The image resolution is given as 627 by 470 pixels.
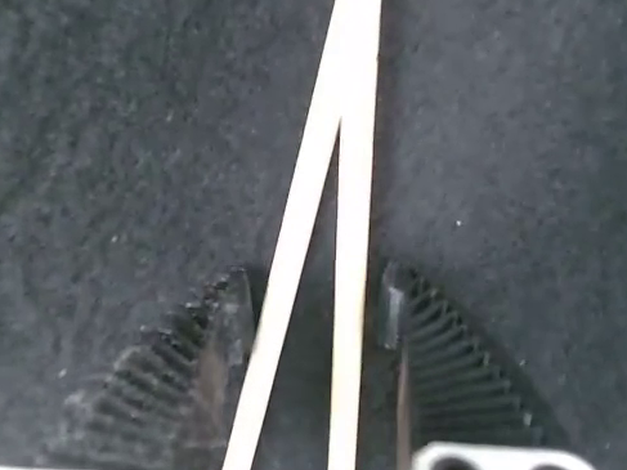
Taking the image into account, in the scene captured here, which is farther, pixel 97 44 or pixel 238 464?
pixel 238 464

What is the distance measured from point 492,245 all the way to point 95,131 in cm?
8.4

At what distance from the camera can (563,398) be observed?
0.448ft

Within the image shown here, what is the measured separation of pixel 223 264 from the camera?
0.411 feet

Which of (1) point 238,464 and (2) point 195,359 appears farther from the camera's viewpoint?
(1) point 238,464

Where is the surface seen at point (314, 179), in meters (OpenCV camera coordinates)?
(0.000, -0.011, 0.118)

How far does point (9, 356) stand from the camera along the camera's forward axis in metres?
0.128

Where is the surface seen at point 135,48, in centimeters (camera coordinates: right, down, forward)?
(-3.4, -3.6, 11.0)

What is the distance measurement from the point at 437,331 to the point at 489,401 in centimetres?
1.7

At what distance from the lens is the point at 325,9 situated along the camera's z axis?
0.110 m

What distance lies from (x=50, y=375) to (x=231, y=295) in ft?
0.159

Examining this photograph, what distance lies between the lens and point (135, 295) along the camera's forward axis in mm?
126

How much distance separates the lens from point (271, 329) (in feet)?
0.414

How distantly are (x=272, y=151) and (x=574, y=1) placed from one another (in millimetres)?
64

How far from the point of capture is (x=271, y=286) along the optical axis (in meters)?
0.126

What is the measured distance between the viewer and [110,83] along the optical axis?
0.368ft

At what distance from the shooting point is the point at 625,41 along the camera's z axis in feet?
0.371

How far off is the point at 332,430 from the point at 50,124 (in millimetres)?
90

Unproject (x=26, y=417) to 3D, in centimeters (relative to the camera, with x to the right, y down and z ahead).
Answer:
(-6.5, 4.1, 13.3)

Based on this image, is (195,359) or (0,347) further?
(0,347)

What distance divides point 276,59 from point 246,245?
0.127 feet
